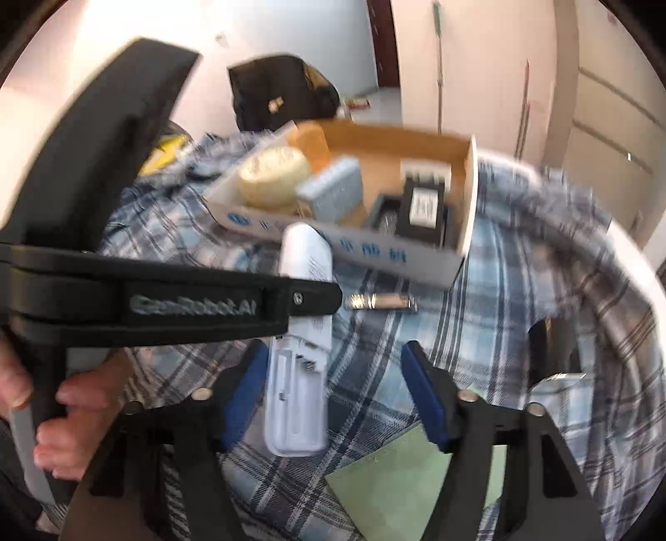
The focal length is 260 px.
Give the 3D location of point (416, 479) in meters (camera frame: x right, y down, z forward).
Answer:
(0.043, 0.104, 0.096)

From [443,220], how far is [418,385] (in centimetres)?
12.6

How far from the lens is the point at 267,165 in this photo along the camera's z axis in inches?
8.85

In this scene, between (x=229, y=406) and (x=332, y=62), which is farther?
(x=332, y=62)

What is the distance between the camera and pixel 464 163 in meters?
0.248

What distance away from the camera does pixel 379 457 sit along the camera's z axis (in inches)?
4.26

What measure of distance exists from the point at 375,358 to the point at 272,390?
0.071 m

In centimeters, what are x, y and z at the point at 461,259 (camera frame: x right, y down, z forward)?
(7.9, -1.2, 14.2)

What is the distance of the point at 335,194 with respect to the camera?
0.657 ft

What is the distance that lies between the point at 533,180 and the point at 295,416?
0.369 meters

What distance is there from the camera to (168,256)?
21.8 centimetres

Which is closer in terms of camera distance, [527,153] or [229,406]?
[229,406]

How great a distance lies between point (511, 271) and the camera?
16.9cm

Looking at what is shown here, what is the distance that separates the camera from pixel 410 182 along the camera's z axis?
0.625 feet

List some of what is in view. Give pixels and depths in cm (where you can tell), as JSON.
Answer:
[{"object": "green sheet", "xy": [396, 479], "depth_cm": 9.9}, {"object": "black bar", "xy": [187, 304]}]

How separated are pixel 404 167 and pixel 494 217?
0.328ft

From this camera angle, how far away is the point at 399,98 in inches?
111.42

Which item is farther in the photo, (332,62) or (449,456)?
(332,62)
